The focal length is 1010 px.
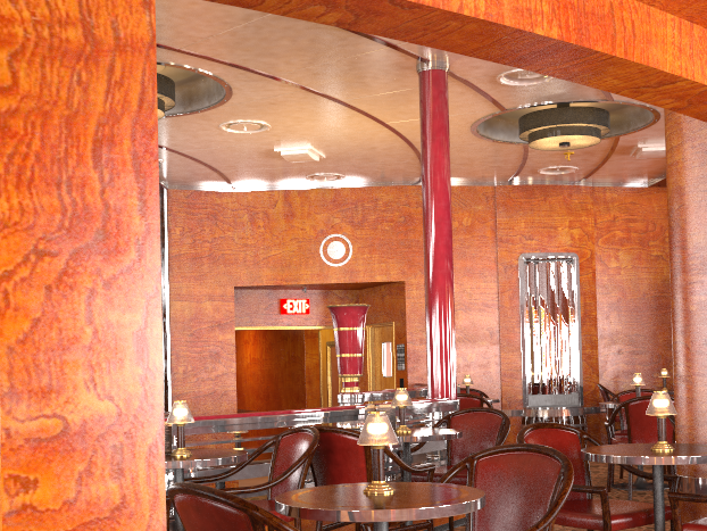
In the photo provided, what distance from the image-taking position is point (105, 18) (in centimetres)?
219

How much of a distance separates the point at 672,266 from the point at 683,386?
0.59 meters

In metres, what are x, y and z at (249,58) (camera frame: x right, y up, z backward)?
(-0.70, 1.40, -6.96)

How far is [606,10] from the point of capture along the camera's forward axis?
10.3 ft

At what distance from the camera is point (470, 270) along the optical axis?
38.6 ft

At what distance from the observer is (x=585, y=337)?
38.9 ft

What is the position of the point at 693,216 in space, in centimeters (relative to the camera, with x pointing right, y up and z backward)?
(164, 23, -486)

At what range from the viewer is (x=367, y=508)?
2741 millimetres

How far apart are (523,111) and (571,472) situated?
657 cm

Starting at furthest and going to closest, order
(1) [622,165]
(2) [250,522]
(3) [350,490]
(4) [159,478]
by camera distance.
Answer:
1. (1) [622,165]
2. (3) [350,490]
3. (2) [250,522]
4. (4) [159,478]

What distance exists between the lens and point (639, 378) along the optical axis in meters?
8.49

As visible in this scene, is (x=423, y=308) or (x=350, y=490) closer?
(x=350, y=490)

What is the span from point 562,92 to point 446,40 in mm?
5283

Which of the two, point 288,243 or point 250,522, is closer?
point 250,522

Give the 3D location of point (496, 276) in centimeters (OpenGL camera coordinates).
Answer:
(167, -14, -1180)

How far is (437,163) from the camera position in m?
7.05

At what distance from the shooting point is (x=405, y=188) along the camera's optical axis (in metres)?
11.7

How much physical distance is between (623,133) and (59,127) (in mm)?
8110

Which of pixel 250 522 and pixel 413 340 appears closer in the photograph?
pixel 250 522

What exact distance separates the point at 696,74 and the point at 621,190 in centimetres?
894

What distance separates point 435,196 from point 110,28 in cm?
496

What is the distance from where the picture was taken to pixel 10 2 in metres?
2.09

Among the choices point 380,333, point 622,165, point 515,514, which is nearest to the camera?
point 515,514
